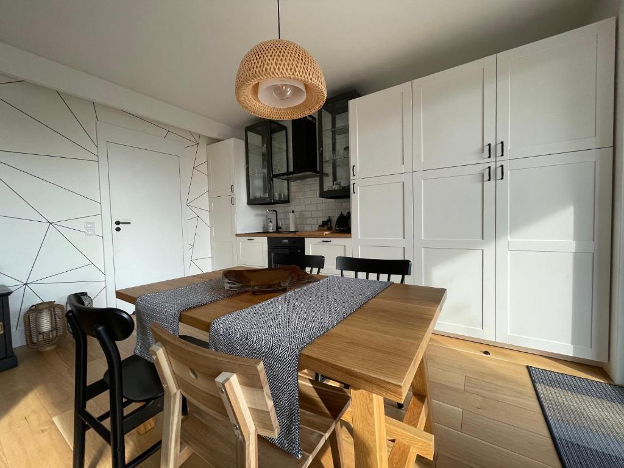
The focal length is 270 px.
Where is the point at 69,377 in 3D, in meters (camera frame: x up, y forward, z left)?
(-1.00, 1.85, 1.69)

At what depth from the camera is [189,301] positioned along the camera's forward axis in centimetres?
106

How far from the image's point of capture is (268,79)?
113cm

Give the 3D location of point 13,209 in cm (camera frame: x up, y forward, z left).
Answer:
(22, 238, 267)

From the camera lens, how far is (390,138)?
7.94 ft

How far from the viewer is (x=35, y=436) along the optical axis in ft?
4.36

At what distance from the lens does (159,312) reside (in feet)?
3.30

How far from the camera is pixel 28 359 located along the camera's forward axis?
83.9 inches

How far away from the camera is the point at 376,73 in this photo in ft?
8.73

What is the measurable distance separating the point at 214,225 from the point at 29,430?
112 inches

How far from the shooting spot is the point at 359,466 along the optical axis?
0.73m

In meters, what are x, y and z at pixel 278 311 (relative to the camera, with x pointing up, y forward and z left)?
(-0.27, 0.93, 0.12)

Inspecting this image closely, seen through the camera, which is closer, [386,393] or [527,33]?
[386,393]

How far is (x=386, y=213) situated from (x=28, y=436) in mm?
2680

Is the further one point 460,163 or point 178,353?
point 460,163

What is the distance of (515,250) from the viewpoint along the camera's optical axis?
196 centimetres

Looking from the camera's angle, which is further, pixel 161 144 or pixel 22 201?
pixel 161 144

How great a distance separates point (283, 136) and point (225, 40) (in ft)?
5.04

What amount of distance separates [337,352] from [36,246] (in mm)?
3245

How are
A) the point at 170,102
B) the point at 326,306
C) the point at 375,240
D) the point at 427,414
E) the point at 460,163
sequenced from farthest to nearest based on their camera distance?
the point at 170,102 → the point at 375,240 → the point at 460,163 → the point at 427,414 → the point at 326,306

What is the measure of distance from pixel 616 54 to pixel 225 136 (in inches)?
155

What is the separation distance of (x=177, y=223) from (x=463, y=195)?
11.1 feet

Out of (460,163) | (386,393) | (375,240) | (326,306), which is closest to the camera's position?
(386,393)
